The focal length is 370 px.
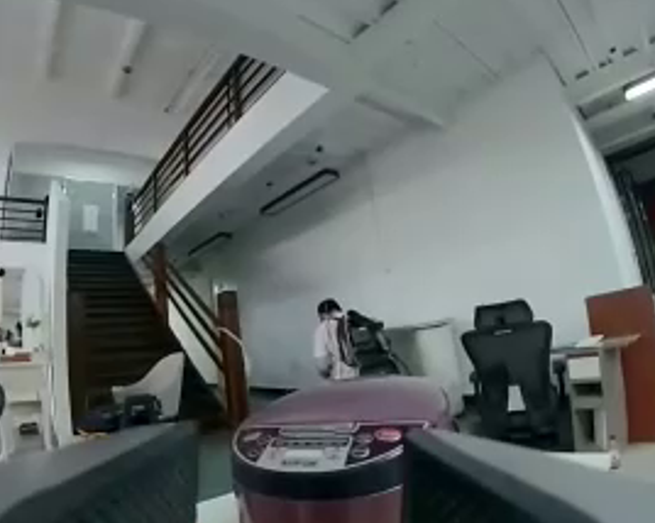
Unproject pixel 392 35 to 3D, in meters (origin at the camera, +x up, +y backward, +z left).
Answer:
(1.371, -2.010, -0.412)

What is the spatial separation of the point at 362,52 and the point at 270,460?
2.421 metres

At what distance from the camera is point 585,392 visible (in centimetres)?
198.8

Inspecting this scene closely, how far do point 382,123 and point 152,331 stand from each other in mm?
3569

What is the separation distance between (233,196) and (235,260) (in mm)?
1315

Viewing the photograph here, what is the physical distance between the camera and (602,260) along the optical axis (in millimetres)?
2272

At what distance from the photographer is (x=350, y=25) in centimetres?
207.8

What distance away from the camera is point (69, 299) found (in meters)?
2.432

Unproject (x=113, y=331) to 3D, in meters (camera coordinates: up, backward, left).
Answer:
(-0.856, -3.941, 2.548)

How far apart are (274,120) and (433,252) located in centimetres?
175.0

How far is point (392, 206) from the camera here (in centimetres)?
349.8

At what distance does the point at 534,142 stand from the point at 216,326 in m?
3.221

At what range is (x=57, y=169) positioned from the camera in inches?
208.25

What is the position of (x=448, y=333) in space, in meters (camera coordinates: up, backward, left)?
(-0.565, -2.805, -0.949)

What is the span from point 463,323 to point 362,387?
2756 millimetres

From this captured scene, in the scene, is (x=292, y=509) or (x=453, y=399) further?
(x=453, y=399)

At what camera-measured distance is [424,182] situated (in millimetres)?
3257

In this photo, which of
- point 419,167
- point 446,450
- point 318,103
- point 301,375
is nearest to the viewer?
point 446,450

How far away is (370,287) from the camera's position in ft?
12.013

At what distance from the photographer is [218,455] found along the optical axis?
248.5 cm

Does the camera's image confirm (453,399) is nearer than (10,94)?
Yes

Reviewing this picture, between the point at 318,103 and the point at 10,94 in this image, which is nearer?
the point at 318,103

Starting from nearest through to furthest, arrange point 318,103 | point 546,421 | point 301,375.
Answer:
point 546,421
point 318,103
point 301,375
